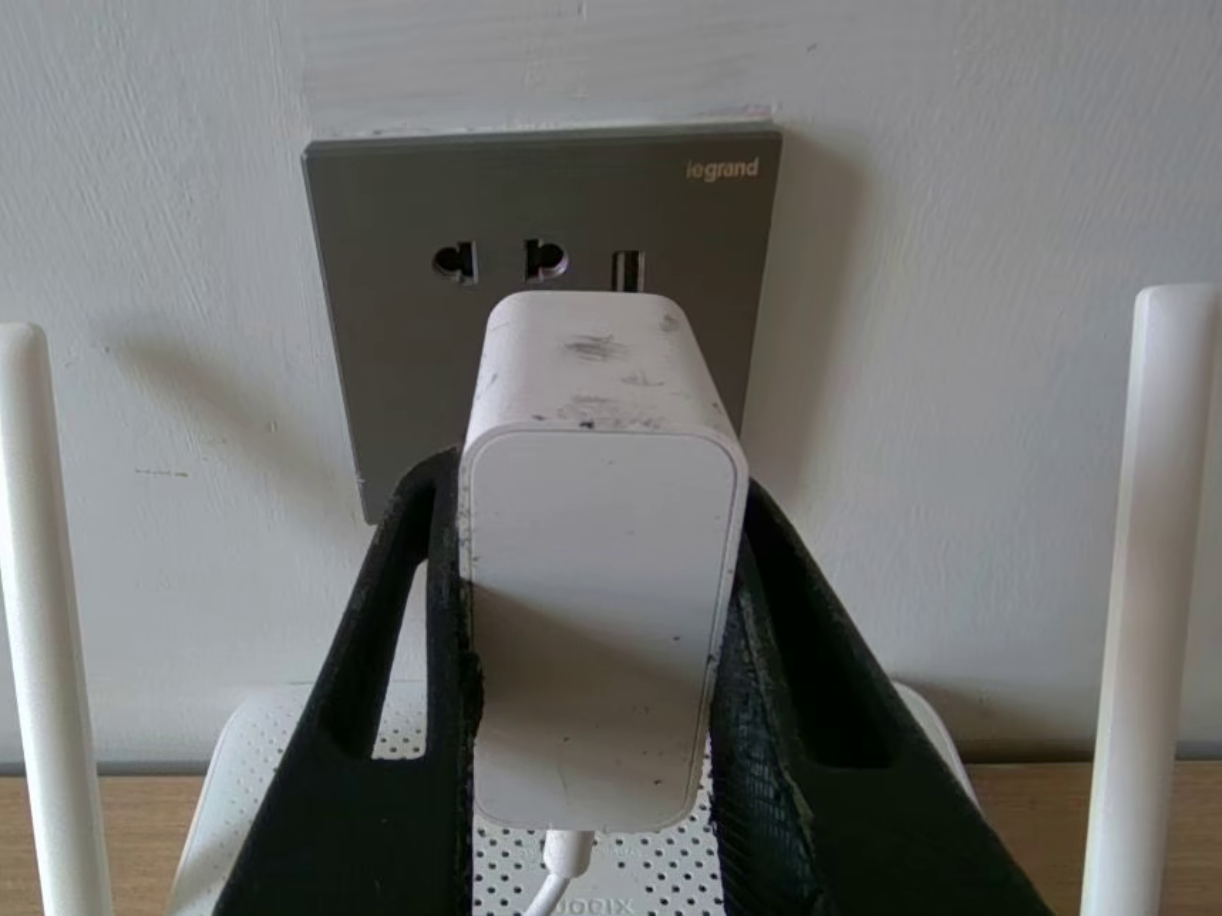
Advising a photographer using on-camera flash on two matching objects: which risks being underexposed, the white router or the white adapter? the white router
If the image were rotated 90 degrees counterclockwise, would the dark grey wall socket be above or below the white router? below
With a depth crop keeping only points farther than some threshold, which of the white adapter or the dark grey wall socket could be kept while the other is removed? the dark grey wall socket
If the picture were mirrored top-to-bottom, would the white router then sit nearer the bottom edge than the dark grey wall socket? no
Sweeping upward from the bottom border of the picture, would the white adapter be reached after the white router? yes
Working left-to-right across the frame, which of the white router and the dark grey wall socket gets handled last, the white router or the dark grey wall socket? the white router
